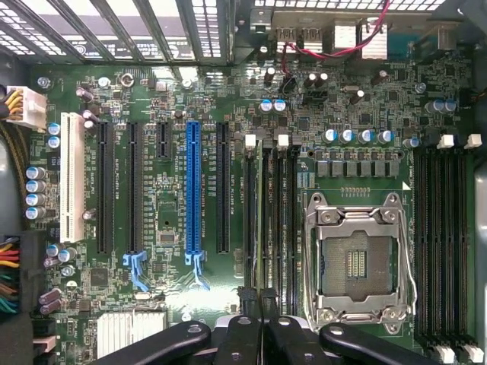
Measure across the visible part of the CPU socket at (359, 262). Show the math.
True span: about 8.4 cm
Edge pixels: (359, 323), (360, 206)
Span in pixels = sqrt((360 - 359)^2 + (323 - 206)^2) = 117 px
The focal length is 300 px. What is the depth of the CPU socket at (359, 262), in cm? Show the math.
Distance from the camera = focal length * true span / span in pixels = 300 * 8.4 / 117 = 21.5 cm
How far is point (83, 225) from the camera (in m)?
0.206
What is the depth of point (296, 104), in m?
0.218
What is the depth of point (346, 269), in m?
0.215
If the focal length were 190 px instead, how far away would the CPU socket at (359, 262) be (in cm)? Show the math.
Distance from the camera = focal length * true span / span in pixels = 190 * 8.4 / 117 = 13.6 cm
